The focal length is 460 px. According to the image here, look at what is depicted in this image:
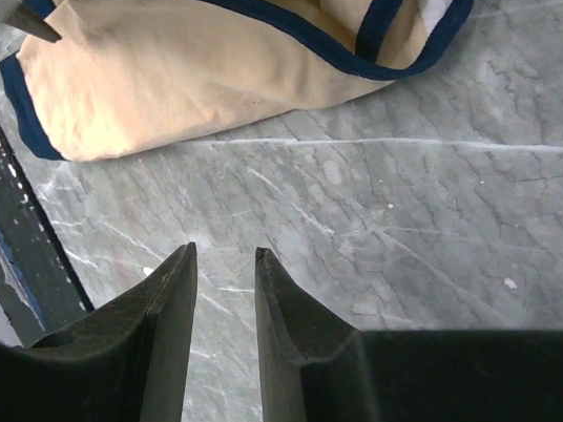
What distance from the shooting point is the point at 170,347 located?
0.320 ft

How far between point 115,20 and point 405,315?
0.549 ft

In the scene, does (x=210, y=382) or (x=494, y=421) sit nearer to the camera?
(x=494, y=421)

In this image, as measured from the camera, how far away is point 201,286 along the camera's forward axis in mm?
243

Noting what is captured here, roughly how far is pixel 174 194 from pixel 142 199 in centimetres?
2.5

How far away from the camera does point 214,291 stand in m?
0.24

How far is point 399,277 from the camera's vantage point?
0.611 ft

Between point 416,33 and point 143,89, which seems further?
point 143,89

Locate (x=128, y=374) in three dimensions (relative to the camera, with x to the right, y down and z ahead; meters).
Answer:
(-0.022, 0.023, 0.063)

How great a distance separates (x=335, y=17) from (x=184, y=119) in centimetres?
7.5

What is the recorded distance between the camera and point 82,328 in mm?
79

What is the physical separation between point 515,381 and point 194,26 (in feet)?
0.52

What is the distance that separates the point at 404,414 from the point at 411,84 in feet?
0.47

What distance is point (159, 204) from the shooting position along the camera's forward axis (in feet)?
0.78

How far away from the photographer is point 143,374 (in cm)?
7.1

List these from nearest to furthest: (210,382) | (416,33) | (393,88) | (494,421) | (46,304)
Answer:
(494,421) < (416,33) < (393,88) < (210,382) < (46,304)

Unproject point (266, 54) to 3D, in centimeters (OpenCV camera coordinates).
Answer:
(-0.6, -5.4, 15.6)

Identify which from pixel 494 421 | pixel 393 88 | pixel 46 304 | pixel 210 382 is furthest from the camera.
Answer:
pixel 46 304

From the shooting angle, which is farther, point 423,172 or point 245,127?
point 245,127

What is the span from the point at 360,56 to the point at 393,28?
0.039ft

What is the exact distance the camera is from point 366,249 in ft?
0.62

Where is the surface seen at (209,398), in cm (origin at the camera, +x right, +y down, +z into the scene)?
(-4.4, 11.4, 27.5)

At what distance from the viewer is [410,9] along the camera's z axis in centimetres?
13.8
